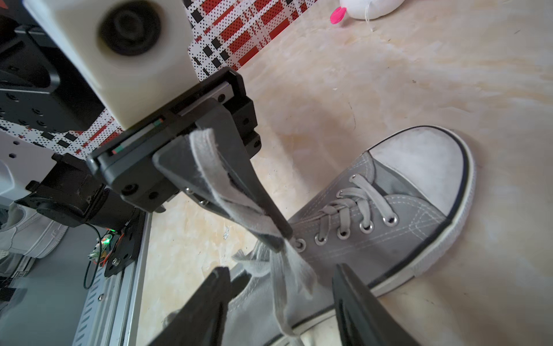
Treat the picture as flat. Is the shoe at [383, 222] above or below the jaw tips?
In the picture, the shoe at [383, 222] is above the jaw tips.
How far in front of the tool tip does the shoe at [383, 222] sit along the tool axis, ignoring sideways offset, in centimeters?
About 4.3 cm, forward only.
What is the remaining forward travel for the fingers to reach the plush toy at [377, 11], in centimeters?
About 31.0 cm.
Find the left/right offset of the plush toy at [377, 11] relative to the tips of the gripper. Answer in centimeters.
It comes to 15.2 cm to the right.
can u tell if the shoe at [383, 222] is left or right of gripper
Right, as far as I can tell.
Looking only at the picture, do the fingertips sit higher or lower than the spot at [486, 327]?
In the picture, the fingertips appear higher than the spot at [486, 327].
